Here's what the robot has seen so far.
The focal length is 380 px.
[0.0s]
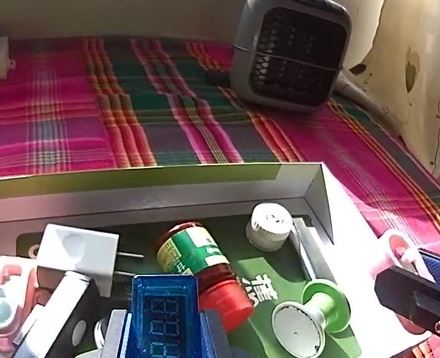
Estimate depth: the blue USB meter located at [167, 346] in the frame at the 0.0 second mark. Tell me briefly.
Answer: Close to 10.6cm.
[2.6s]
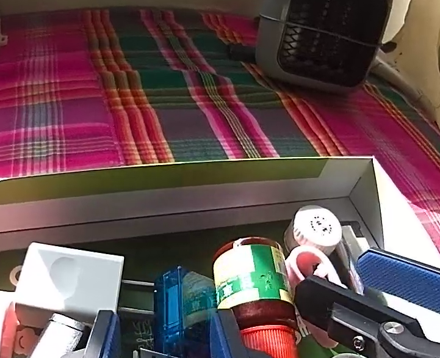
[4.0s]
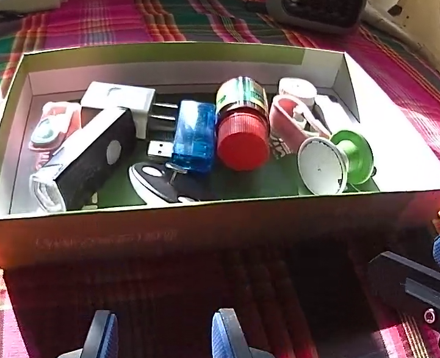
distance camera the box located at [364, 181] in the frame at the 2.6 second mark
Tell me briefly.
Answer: Somewhere near 22.5cm.
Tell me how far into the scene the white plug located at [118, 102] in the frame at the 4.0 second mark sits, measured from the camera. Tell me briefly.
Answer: It's 20.8cm away.
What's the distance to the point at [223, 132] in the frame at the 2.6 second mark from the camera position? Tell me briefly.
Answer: Its depth is about 26.4cm.
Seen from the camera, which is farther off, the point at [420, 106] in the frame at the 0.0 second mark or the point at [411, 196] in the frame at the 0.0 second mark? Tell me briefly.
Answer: It would be the point at [420, 106] in the frame at the 0.0 second mark.
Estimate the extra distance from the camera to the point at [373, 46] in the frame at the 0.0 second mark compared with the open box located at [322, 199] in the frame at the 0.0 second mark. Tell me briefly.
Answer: by 28.8cm
